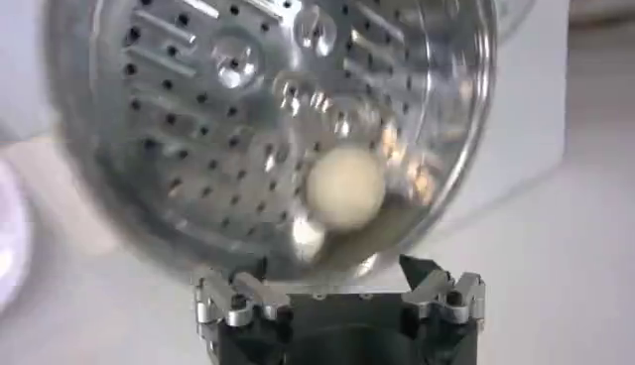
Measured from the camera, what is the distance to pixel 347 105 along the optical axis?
293mm

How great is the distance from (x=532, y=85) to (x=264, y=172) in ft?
1.80

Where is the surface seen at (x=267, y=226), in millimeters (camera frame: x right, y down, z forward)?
(-48, 36, 296)

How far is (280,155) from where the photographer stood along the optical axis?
28.1cm

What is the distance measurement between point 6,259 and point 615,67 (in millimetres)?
1471

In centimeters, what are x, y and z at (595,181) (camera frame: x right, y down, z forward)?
(51.7, -1.2, 59.8)

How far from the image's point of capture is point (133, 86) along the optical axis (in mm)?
223

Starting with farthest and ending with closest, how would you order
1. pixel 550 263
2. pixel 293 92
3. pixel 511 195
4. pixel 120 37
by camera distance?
1. pixel 511 195
2. pixel 550 263
3. pixel 293 92
4. pixel 120 37

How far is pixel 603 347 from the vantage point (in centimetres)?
34.2

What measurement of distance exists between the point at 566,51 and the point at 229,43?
2.098ft

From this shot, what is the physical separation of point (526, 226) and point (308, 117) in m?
0.47

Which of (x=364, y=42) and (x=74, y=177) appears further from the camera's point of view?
(x=364, y=42)

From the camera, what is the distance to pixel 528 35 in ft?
1.77

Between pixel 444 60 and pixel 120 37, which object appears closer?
pixel 120 37

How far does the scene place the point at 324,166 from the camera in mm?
280

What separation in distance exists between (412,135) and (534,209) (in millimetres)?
398

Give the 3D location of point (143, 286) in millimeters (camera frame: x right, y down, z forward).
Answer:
(-225, 126, 408)

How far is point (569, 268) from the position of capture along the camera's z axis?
444 millimetres

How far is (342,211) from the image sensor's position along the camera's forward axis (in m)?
0.28

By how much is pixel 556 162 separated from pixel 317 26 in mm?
642

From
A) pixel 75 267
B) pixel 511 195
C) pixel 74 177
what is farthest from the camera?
pixel 511 195

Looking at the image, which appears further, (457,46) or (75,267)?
(75,267)

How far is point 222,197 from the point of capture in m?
0.27
